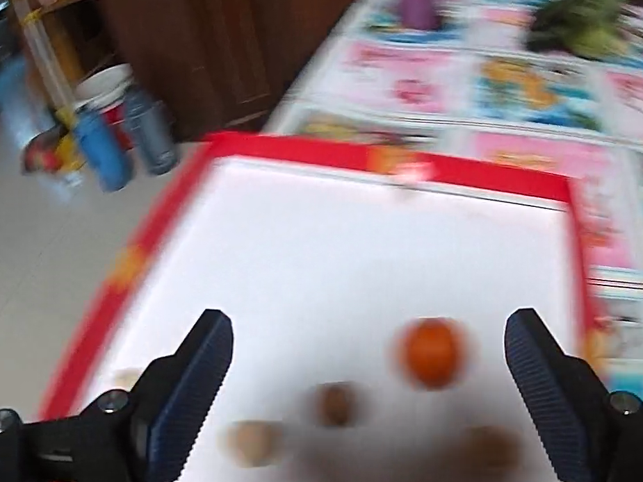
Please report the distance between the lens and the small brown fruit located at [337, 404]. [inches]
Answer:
Estimated at 7.0 in.
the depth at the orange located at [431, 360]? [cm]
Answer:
Close to 16.9 cm.
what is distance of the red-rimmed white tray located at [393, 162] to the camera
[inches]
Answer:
I'd estimate 10.6 in.
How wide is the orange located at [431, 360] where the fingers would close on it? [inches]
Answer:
About 1.1 in, judging by the image.
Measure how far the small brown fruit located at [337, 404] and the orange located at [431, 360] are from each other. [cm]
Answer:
They're about 4.8 cm apart.
